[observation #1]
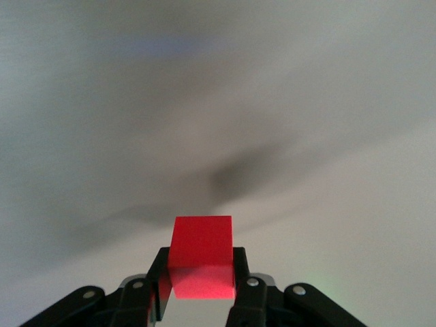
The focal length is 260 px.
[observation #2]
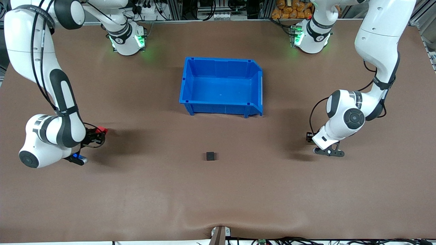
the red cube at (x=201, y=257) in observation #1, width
0.034 m

